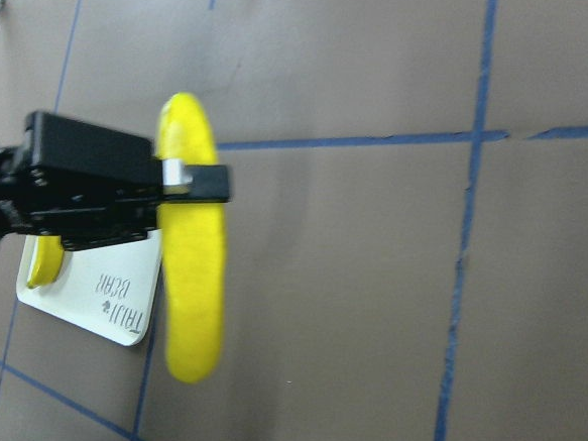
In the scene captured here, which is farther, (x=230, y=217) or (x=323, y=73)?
(x=230, y=217)

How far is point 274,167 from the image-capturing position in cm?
56.1

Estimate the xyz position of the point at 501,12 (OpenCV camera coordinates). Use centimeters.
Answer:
(19.3, -19.3, 42.9)

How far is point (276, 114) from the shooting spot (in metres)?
0.57

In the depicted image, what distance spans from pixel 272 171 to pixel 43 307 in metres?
0.52

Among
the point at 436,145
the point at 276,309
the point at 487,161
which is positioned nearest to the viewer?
the point at 487,161

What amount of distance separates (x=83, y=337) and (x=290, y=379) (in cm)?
40.2

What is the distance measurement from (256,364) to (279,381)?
3.7 centimetres

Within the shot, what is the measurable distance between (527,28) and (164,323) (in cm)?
53.9

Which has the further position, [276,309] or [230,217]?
[230,217]

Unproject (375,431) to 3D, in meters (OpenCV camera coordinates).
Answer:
(0.077, 0.198, 0.437)

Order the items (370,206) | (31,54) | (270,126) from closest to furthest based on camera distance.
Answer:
(370,206)
(270,126)
(31,54)

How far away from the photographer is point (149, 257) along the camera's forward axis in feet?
2.20

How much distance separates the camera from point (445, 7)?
463 mm

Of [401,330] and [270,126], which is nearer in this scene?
[401,330]

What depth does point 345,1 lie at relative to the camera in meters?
0.54

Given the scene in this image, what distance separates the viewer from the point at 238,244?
57.6cm

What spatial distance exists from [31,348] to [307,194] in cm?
61.1

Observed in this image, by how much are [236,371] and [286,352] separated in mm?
77

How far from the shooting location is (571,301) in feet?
1.19

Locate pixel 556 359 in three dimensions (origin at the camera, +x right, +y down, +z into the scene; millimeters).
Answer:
(205, 109, 361)

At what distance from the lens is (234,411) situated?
0.54 metres

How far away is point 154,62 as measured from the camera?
2.440 feet
